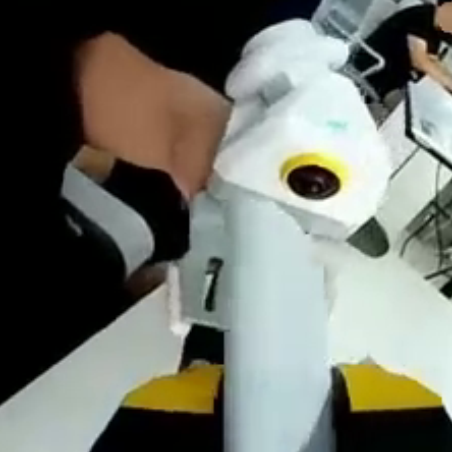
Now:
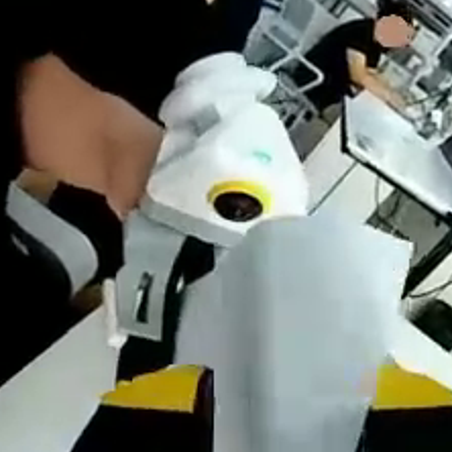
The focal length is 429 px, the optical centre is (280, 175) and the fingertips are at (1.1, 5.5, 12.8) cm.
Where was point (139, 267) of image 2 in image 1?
[206, 251]
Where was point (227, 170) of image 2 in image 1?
[300, 141]
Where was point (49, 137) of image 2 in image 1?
[110, 114]
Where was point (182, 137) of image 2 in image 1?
[251, 109]
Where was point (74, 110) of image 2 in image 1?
[136, 87]
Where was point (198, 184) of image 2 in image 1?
[270, 158]
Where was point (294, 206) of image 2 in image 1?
[374, 179]
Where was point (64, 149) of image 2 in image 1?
[125, 126]
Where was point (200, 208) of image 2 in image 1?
[272, 185]
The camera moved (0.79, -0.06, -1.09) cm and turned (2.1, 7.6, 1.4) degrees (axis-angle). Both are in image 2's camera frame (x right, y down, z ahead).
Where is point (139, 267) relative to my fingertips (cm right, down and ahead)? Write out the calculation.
In image 1: (206, 251)
Lens distortion: too large to triangulate
Depth ≈ 19.6 cm
Right of the camera ≈ -6.8 cm
Down from the camera ≈ 4.4 cm
From the fingertips = (right, down, depth) − fingertips = (-6.8, 4.4, 19.6) − (1.1, 5.5, 12.8) = (-7.9, -1.1, 6.8) cm
Would closing now pinch that exact spot? no
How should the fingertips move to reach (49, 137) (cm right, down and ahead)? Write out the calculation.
In image 1: (110, 114)
Lens distortion: too large to triangulate
Depth ≈ 29.7 cm
Right of the camera ≈ -17.8 cm
Down from the camera ≈ -3.0 cm
From the fingertips = (right, down, depth) − fingertips = (-17.8, -3.0, 29.7) − (1.1, 5.5, 12.8) = (-18.9, -8.5, 16.9) cm
Would closing now pinch that exact spot? no
